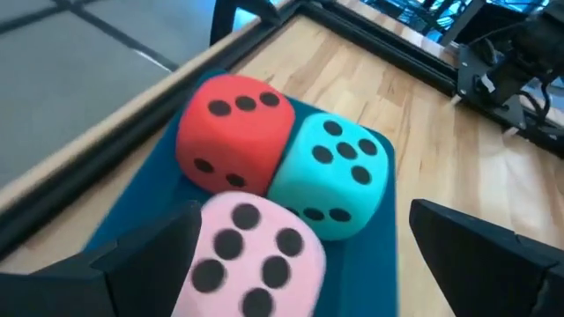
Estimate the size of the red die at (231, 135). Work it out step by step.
True size ≈ 10.1 cm
Edges: (209, 190), (255, 79)
Size in pixels = √((255 − 209)² + (190 − 79)²) = 120 px
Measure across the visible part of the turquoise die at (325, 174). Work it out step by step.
True size ≈ 7.7 cm
Edges: (287, 154), (379, 202)
Size in pixels = √((379 − 287)² + (202 − 154)²) = 104 px
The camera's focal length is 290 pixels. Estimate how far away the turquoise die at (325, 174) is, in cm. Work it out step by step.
Depth = focal length × true size ÷ size in pixels = 290 × 7.7 ÷ 104 = 21.5 cm
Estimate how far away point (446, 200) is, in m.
0.34
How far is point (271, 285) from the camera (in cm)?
14.8
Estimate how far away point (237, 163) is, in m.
0.21
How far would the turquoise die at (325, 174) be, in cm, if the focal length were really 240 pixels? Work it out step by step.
Depth = focal length × true size ÷ size in pixels = 240 × 7.7 ÷ 104 = 17.8 cm
